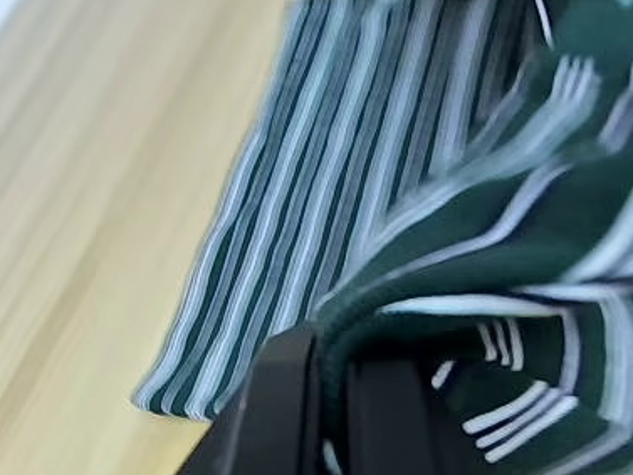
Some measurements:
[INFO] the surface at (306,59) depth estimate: 37 cm
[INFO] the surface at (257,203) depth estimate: 32 cm
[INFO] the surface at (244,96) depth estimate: 40 cm
